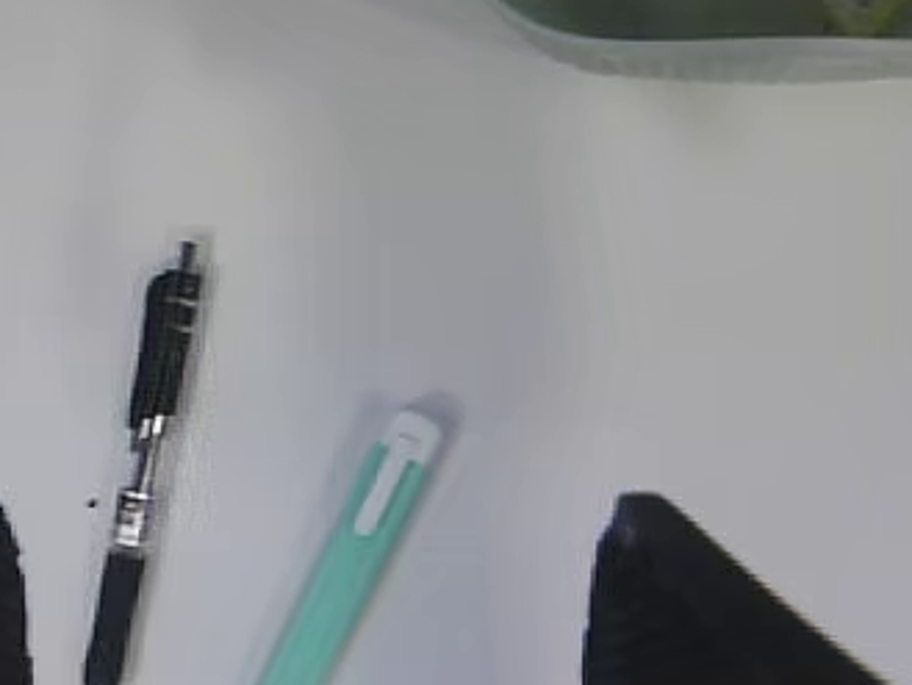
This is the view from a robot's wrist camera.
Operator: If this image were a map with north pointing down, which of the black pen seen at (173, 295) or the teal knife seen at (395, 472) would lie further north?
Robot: The teal knife.
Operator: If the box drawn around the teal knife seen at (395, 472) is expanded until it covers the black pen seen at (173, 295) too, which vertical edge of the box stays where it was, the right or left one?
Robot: Right.
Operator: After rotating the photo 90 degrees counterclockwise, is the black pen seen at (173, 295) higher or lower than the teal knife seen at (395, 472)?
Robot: Lower.
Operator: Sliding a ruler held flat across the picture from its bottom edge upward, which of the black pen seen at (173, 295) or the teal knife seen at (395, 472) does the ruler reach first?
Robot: The teal knife.
